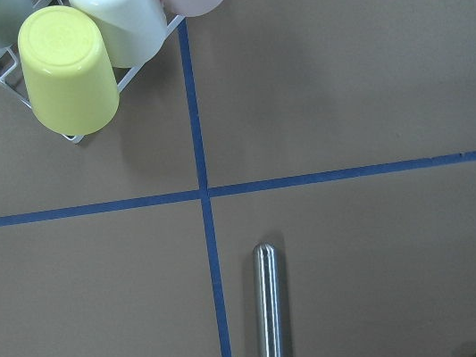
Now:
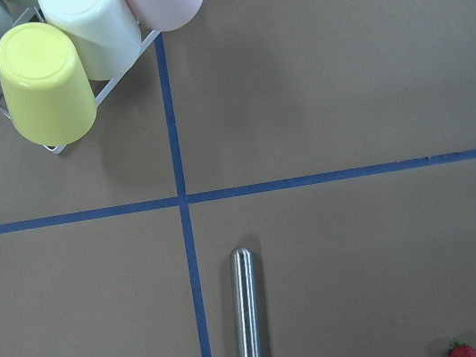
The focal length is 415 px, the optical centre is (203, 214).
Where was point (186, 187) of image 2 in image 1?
[208, 180]
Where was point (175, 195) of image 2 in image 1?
[197, 188]
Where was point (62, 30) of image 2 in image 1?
[88, 14]
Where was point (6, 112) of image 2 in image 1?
[25, 99]
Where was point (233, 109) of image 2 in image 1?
[258, 99]
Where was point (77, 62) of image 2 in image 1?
[102, 48]
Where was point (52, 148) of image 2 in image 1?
[71, 137]
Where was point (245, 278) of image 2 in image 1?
[268, 275]
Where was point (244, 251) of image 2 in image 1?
[267, 247]
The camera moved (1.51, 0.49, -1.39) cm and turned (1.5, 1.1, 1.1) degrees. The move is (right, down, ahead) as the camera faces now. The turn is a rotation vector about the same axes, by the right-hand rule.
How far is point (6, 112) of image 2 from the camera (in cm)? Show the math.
In image 1: (25, 99)
Lens distortion: small
Without the rotation = (25, 99) rotated by (-1.5, -1.1, -1.1) degrees = (15, 113)
Shift in x = 15 - 6 = 9 px, too small to triangulate
Estimated depth ≈ 45.6 cm
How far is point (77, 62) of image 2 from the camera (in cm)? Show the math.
In image 1: (102, 48)
Lens distortion: small
Without the rotation = (102, 48) rotated by (-1.5, -1.1, -1.1) degrees = (92, 62)
Shift in x = 92 - 77 = 15 px
Pixels from centre = 92 - 203 = -111 px
Depth = (focal length × move right - pixels from centre × move ahead) / shift = (415 × 1.51 - (-111) × (-1.39)) / 15 = (626.65 - 154.29) / 15 = 472.36 / 15 = 31.5 cm
